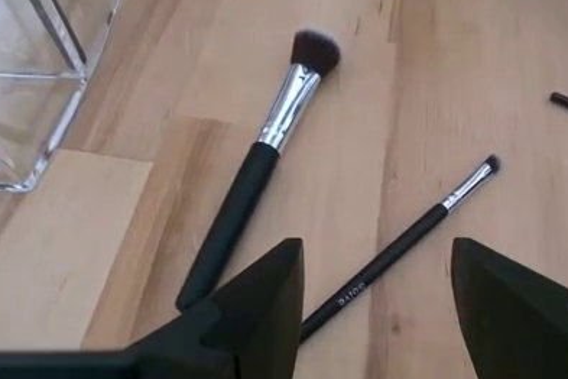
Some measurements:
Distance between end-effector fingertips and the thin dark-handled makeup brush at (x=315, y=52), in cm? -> The thin dark-handled makeup brush at (x=315, y=52) is 13.2 centimeters away.
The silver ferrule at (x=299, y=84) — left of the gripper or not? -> Yes.
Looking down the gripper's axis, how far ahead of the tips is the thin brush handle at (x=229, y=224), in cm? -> 5.6 centimeters from the fingertips.
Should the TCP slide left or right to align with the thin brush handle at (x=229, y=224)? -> Left, as far as I can tell.
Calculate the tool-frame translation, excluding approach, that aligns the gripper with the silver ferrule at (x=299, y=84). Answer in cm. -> The sideways and vertical offset from the gripper's axis to the silver ferrule at (x=299, y=84) is 2.7 centimeters to the left and 2.5 centimeters up.
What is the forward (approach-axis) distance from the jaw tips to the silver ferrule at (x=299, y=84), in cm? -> 11.1 centimeters.
